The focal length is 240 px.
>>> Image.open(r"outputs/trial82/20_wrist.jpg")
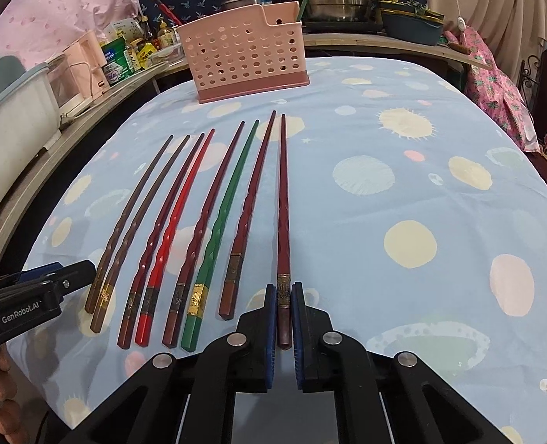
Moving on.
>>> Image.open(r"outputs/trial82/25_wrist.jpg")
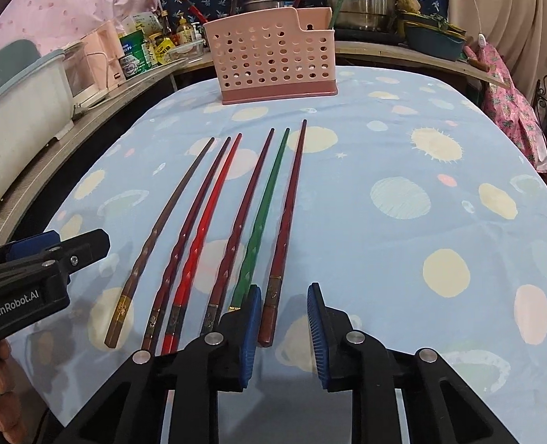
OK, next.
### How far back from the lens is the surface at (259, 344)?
4.5 in

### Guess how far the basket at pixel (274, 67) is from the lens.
11.7 in

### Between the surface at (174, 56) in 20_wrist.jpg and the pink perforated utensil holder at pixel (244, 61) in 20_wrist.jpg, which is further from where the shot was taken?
the surface at (174, 56) in 20_wrist.jpg

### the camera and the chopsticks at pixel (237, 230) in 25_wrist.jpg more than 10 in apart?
no

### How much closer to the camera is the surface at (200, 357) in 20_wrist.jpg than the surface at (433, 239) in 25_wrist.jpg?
3.0 in

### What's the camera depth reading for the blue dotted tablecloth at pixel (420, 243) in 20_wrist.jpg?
5.0 in

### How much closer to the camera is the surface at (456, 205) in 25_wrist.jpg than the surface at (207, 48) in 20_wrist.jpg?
5.3 in

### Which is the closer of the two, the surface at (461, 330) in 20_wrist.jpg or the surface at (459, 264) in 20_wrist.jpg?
the surface at (461, 330) in 20_wrist.jpg

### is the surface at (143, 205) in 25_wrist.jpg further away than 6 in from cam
yes

